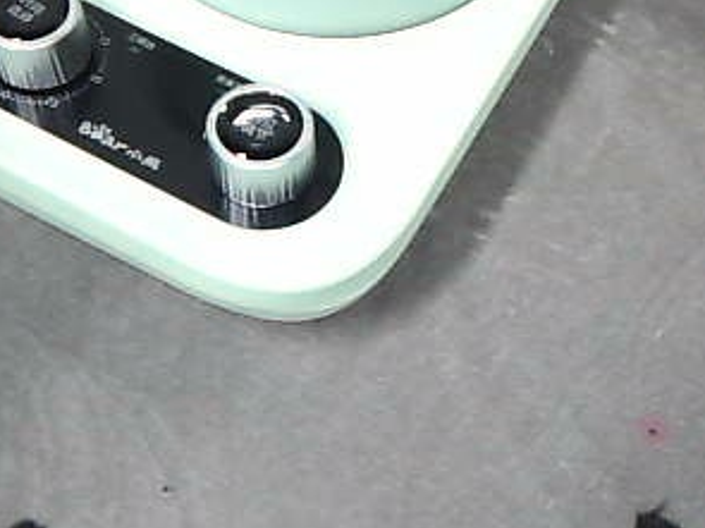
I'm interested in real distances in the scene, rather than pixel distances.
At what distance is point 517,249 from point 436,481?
94 mm

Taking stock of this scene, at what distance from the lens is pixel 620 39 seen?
1.458 feet

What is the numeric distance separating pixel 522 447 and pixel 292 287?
0.098 meters

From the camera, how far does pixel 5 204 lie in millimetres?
394

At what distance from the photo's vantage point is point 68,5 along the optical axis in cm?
34.2

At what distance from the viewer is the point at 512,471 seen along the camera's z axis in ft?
1.154

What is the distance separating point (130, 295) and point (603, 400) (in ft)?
0.550

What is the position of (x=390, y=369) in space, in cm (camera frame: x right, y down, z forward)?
(1.3, 3.6, 36.8)

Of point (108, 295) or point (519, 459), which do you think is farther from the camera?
point (108, 295)

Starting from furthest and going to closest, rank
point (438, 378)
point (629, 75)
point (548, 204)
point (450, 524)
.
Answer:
1. point (629, 75)
2. point (548, 204)
3. point (438, 378)
4. point (450, 524)

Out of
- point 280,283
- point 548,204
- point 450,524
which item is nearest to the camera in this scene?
point 280,283

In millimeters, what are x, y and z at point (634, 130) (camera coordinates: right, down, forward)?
(110, -52, 422)

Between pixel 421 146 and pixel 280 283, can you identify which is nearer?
pixel 280 283

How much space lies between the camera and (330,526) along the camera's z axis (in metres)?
0.340

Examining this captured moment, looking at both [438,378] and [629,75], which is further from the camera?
[629,75]

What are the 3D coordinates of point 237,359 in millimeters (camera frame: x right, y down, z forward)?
(-39, 33, 367)

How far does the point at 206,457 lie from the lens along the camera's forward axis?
1.146 feet

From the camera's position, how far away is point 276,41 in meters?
0.365

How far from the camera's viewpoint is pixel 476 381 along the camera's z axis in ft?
1.206

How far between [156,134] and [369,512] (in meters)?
0.138

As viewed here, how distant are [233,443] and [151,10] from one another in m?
0.150

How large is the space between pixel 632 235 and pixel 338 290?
5.14 inches

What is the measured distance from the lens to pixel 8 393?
0.357 meters
